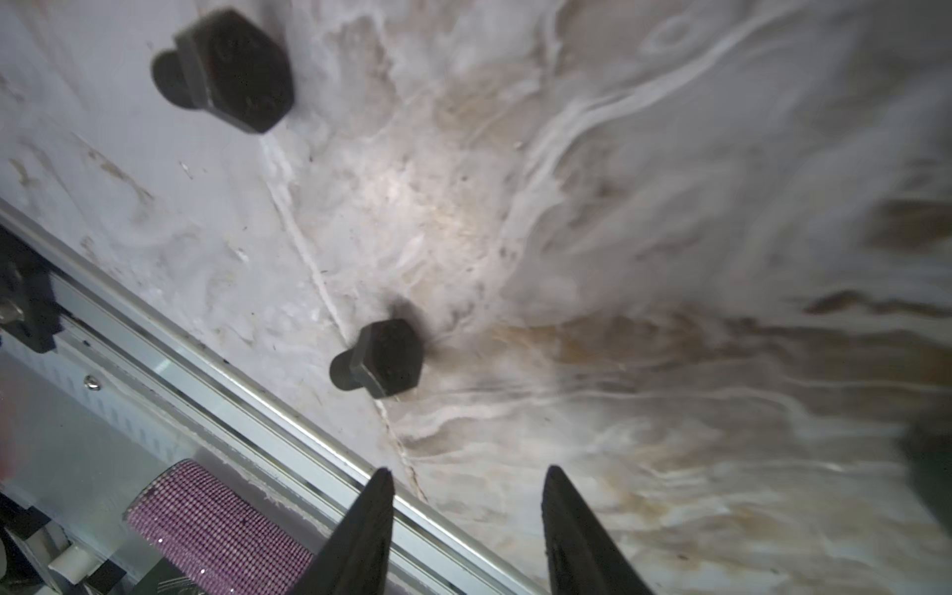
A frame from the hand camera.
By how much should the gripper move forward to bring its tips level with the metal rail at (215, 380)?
approx. 7.5cm
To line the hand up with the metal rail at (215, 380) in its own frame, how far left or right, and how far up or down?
left 12.8cm; down 2.6cm
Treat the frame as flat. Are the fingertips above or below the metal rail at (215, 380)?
below
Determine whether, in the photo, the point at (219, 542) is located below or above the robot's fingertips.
below
